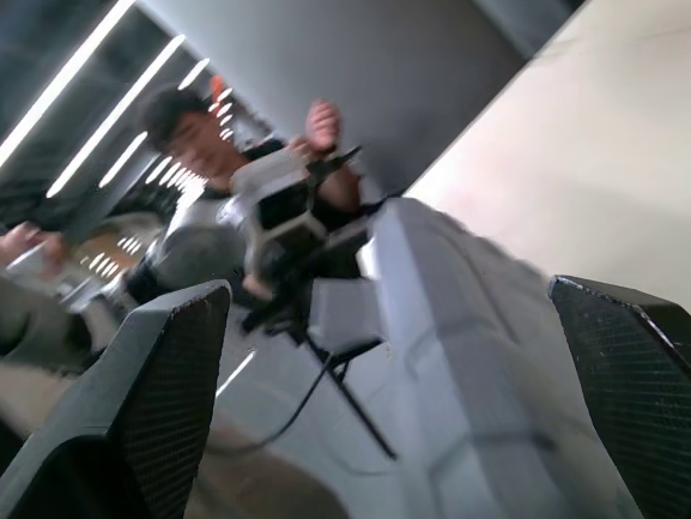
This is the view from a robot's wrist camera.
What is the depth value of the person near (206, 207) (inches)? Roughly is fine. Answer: 16 in
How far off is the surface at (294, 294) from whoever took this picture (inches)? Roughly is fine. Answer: 13 in
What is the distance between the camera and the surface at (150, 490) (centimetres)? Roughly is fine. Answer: 6 cm
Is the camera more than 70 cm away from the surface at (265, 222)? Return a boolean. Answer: false
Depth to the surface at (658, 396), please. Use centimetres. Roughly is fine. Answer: 7 cm
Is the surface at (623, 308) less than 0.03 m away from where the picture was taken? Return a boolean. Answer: false
